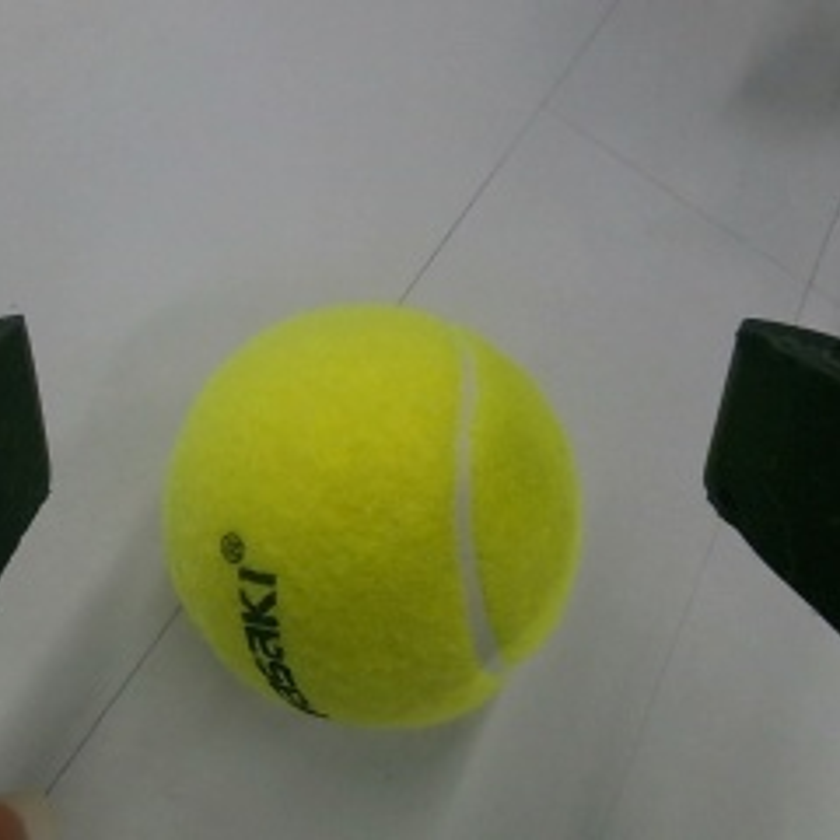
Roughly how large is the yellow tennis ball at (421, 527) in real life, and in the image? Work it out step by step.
True size: about 6.0 cm
Edges: (174, 465), (575, 566)
Size in the image = sqrt((575 - 174)^2 + (566 - 465)^2) = 414 px
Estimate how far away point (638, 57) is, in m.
0.24
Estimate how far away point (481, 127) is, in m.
0.21
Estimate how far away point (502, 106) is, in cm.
21.7
